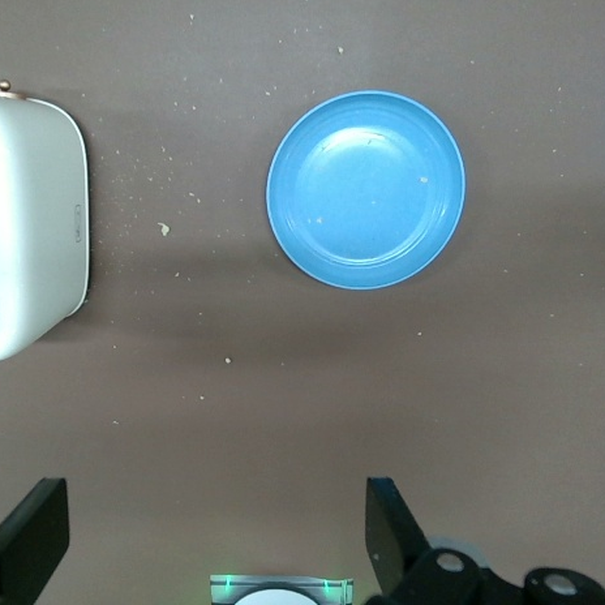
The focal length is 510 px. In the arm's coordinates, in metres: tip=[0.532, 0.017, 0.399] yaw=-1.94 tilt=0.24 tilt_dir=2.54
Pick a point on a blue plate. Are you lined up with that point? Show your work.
Blue plate: at (364, 187)
Going straight down, the gripper lands at: (260, 237)
Gap right in the picture ≈ 0.108 m
Gap up in the picture ≈ 0.053 m
Picture right, in the arm's axes = (cos(yaw), sin(yaw)) = (cos(-1.94), sin(-1.94)) = (-0.361, -0.933)
Picture up, in the arm's axes = (-sin(yaw), cos(yaw)) = (0.933, -0.361)
Move = gap right × picture right + gap up × picture up = 0.108 × (-0.361, -0.933) + 0.053 × (0.933, -0.361) = (0.010, -0.120) m
Goal = tip + move = (0.532, 0.017) + (0.010, -0.120) = (0.542, -0.103) m
Distance to move = √(0.010² + (-0.120)²) = 0.120 m
Lined up (within 0.02 m)? 0.120 ≥ 0.02, so no
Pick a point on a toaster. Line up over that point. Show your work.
Toaster: at (25, 201)
Going straight down, the gripper lands at: (260, 237)
Gap right in the picture ≈ -0.182 m
Gap up in the picture ≈ 0.061 m
Picture right, in the arm's axes = (cos(yaw), sin(yaw)) = (cos(-1.94), sin(-1.94)) = (-0.361, -0.933)
Picture up, in the arm's axes = (-sin(yaw), cos(yaw)) = (0.933, -0.361)
Move = gap right × picture right + gap up × picture up = -0.182 × (-0.361, -0.933) + 0.061 × (0.933, -0.361) = (0.123, 0.148) m
Goal = tip + move = (0.532, 0.017) + (0.123, 0.148) = (0.655, 0.165) m
Distance to move = √(0.123² + 0.148²) = 0.192 m
Lined up before the move (within 0.02 m)? 0.192 ≥ 0.02, so no
